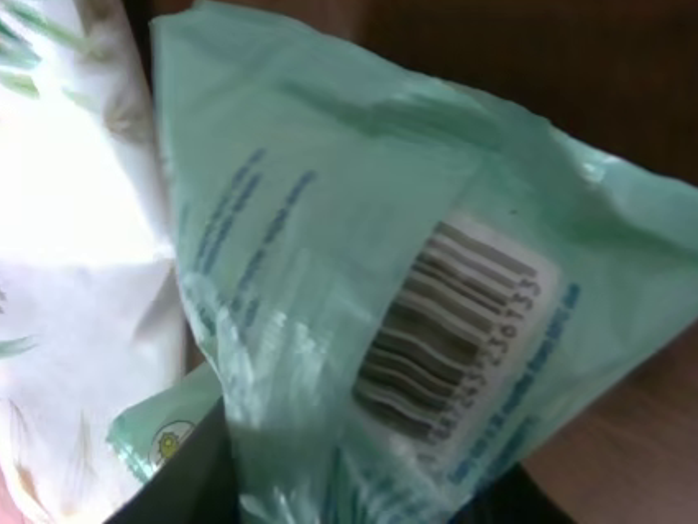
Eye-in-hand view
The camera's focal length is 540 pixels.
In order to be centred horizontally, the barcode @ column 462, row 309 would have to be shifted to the left.
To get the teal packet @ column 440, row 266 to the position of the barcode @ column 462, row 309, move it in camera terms 2 millimetres right, 5 millimetres down and 0 millimetres back.
